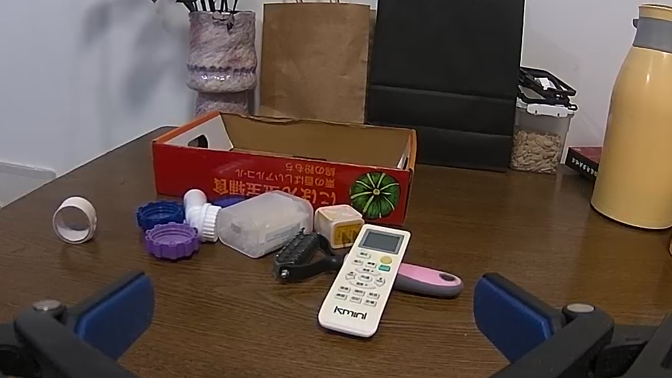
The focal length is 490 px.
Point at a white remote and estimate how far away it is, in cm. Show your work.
Location: (366, 282)
Edges: (339, 270), (391, 289)
Size in the image = √((391 − 339)² + (289 − 270)²) = 55 px
Real size ≈ 4.7 cm
Depth = focal length × real size / size in the image = 490 × 4.7 / 55 = 41.9 cm
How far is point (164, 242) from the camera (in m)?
0.454
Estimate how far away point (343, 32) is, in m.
0.863
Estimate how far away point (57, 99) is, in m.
1.089
